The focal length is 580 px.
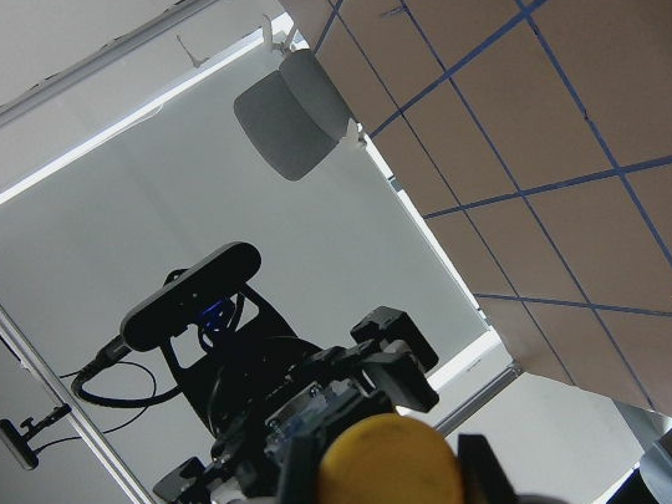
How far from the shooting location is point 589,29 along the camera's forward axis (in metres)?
0.666

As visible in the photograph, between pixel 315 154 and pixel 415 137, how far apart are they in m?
1.155

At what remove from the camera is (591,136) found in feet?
2.520

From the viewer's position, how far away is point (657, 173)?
0.707m

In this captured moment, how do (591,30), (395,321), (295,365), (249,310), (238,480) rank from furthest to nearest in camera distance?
(591,30) → (249,310) → (295,365) → (395,321) → (238,480)

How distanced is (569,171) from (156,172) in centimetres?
203.3

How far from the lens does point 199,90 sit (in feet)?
8.366

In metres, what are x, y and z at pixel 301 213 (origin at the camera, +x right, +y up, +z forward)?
(-0.156, 0.176, 2.642)

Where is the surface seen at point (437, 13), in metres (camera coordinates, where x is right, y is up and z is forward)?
(0.156, 0.367, 0.894)

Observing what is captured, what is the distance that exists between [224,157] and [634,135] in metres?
2.079

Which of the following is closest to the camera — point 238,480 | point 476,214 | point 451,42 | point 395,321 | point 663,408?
point 238,480

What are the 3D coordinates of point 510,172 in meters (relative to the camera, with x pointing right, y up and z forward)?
(0.300, 0.137, 0.992)

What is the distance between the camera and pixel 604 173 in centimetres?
79.1

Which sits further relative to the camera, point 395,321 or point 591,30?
point 591,30

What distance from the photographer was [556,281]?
3.553 ft

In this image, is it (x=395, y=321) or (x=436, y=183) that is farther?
(x=436, y=183)

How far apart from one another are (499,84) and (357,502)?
83.2 cm

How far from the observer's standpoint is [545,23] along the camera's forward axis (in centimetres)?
71.7

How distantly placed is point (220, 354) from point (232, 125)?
2.375m

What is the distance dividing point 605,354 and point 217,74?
204.2cm

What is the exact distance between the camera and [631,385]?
1082mm

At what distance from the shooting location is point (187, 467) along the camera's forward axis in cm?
25.8
